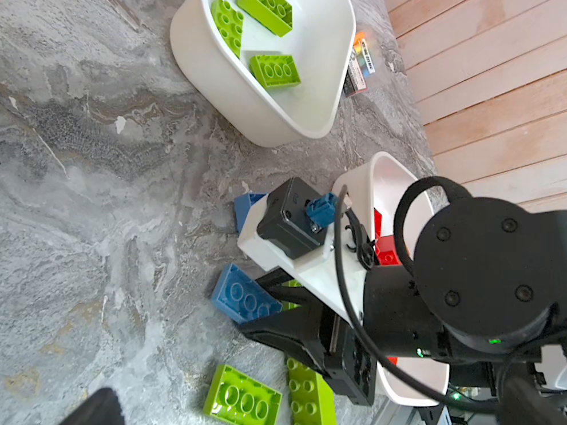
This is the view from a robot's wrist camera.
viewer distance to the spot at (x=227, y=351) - 0.309 m
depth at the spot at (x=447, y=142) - 0.790 m
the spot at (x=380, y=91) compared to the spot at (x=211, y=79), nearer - the spot at (x=211, y=79)
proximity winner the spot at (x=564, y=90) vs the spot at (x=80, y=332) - the spot at (x=80, y=332)
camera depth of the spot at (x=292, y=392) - 0.345 m
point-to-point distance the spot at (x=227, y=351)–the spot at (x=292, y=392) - 0.077 m
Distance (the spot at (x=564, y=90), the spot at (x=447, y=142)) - 0.223 m
